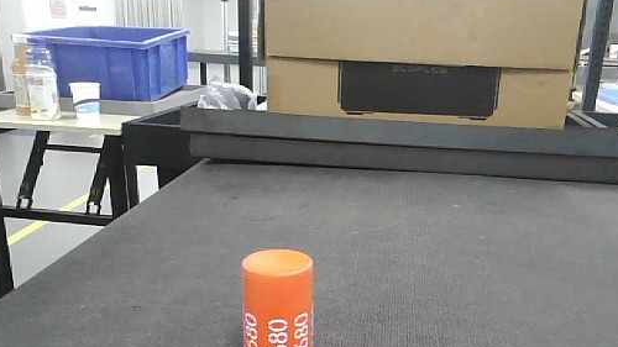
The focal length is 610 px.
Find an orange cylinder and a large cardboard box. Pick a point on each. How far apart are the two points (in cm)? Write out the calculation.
Orange cylinder: at (276, 315), depth ≈ 37.4 cm
Large cardboard box: at (424, 42), depth ≈ 88.9 cm
Gap in the image plane ≈ 36.9 cm
Depth gap = 88.9 - 37.4 = 51.5 cm
Total distance = sqrt(gap in the image plane^2 + depth gap^2) = sqrt(36.9^2 + 51.5^2) = 63.4 cm
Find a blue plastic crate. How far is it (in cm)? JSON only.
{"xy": [111, 61], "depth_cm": 148.3}
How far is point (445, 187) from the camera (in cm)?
86.9
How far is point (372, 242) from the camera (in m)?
0.65
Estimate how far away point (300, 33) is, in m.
0.89
